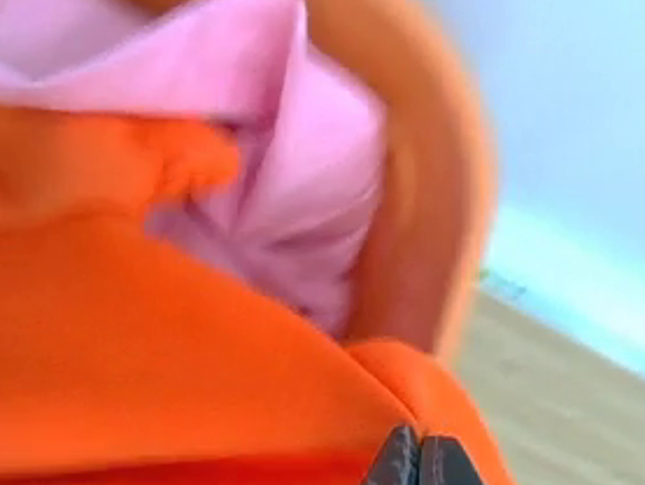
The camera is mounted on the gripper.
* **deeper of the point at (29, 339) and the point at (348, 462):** The point at (29, 339)
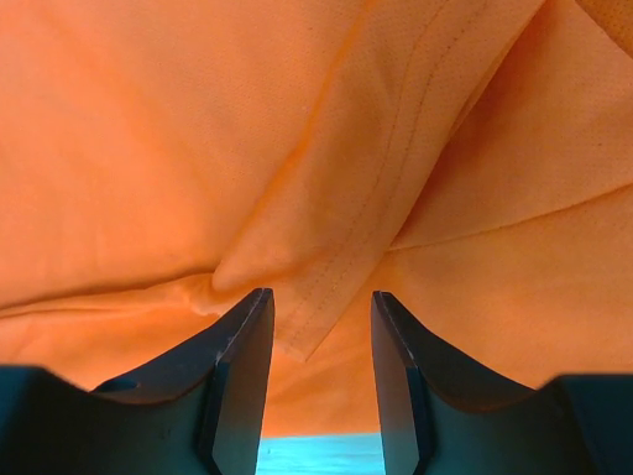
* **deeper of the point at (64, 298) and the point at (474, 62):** The point at (64, 298)
